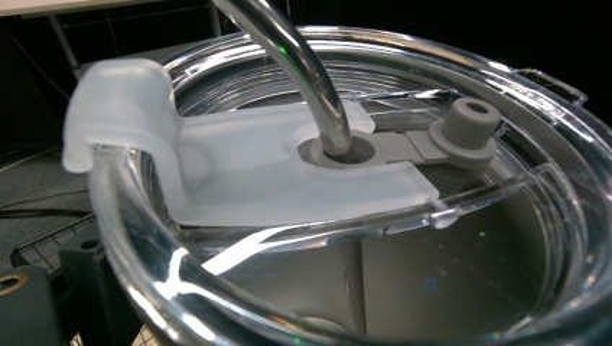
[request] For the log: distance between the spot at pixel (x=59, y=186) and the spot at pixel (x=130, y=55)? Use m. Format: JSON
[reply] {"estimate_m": 0.73}
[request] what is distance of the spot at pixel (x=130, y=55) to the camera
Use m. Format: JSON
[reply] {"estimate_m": 1.61}
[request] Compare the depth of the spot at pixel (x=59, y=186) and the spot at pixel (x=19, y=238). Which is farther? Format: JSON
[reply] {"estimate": "spot at pixel (x=59, y=186)"}
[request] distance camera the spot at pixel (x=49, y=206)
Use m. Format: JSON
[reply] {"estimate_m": 1.30}
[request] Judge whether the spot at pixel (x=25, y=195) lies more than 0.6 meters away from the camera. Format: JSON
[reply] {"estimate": true}
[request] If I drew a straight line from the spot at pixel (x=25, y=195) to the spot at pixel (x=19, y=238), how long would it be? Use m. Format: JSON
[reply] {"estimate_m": 0.27}
